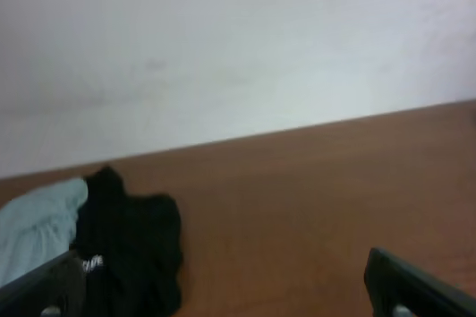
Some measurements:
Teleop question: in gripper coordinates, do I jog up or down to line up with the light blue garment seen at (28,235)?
Down
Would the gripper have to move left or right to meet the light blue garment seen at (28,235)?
Left
